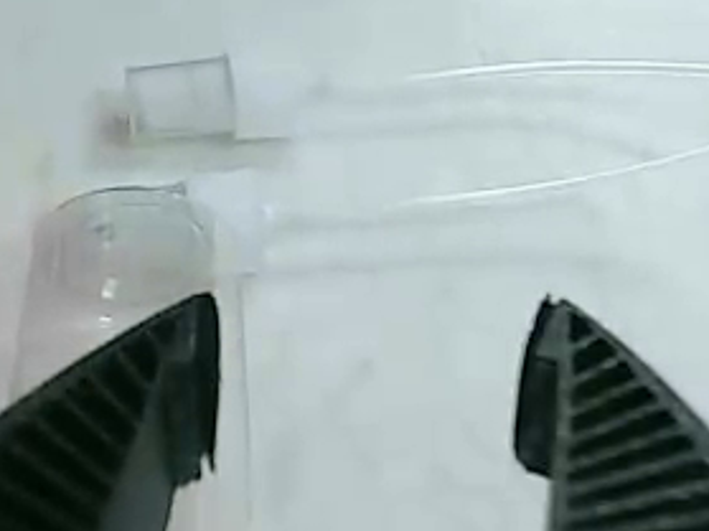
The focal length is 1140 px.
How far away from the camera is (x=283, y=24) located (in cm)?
31.5

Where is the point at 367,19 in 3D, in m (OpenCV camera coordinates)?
(0.004, -0.070, 0.322)

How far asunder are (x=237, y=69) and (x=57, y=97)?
0.047 m

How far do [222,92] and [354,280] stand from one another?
6.3cm

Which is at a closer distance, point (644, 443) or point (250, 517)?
point (644, 443)

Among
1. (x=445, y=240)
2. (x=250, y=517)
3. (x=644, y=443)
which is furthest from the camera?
(x=445, y=240)

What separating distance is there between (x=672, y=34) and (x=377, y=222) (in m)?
0.122

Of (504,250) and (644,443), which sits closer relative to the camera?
(644,443)

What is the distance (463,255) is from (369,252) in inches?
0.87

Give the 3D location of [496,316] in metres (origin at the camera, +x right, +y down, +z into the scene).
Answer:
(0.032, 0.011, 0.259)

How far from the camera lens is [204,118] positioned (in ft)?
0.919

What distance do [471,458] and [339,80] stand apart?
115 millimetres

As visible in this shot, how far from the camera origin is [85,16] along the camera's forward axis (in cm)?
30.6

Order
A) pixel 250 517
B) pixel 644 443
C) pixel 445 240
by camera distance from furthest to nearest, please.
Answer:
pixel 445 240
pixel 250 517
pixel 644 443

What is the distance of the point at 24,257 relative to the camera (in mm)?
249

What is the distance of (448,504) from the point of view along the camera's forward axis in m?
0.227

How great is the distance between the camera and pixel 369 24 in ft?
1.050

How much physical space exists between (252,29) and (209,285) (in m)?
0.093

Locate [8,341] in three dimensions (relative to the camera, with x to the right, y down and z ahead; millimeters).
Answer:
(-71, 16, 234)

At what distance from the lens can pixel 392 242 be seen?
26.8 cm

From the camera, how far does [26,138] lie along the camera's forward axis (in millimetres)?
273

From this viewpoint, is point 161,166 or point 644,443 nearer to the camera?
point 644,443

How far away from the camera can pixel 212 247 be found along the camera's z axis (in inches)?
10.14
